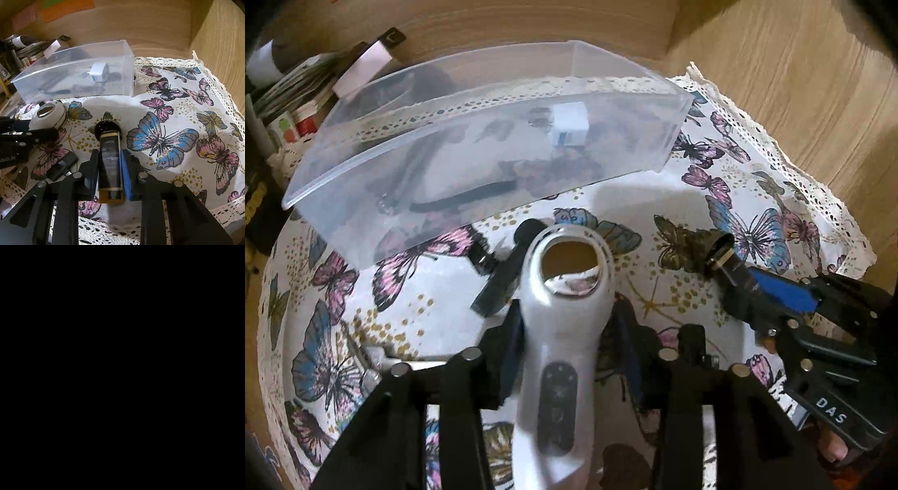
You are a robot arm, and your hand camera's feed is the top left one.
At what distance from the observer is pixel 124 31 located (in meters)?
0.298

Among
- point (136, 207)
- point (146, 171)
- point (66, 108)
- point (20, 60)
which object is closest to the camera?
point (136, 207)

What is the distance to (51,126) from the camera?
0.457 ft

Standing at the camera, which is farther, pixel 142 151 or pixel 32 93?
pixel 32 93

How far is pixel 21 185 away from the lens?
0.091 metres

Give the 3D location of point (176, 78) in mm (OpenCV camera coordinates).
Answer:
(134, -107, 247)

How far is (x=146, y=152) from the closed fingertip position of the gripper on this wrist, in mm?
43

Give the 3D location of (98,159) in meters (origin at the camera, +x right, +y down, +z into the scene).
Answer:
(-0.022, 0.034, 0.101)

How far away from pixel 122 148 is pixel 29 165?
0.427 ft

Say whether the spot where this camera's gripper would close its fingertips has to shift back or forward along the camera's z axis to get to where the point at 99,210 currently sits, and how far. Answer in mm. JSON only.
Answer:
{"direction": "back", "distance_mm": 41}

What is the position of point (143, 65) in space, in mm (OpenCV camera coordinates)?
(61, -157, 294)

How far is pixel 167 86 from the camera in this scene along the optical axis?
0.223m

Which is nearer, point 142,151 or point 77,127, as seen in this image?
point 142,151

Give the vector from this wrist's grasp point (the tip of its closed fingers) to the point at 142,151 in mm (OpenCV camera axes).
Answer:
(38, -6, 4)

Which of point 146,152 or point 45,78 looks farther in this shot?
point 45,78

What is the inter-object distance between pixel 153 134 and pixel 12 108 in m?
0.336

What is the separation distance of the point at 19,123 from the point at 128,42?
1.261 ft

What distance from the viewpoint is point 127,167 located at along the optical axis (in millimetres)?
88

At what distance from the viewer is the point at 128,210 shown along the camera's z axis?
3.38 inches

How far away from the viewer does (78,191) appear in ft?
0.204

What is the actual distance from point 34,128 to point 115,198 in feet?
0.452

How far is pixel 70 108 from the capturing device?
185 mm

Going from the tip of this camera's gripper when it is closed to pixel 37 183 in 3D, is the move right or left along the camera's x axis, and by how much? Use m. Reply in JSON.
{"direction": "left", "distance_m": 0.043}

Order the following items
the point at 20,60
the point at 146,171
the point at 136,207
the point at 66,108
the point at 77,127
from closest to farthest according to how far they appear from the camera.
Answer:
1. the point at 136,207
2. the point at 146,171
3. the point at 77,127
4. the point at 66,108
5. the point at 20,60

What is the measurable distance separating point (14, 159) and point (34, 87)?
17.3 centimetres

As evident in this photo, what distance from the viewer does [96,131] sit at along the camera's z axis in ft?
0.446

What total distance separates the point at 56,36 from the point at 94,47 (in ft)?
0.673
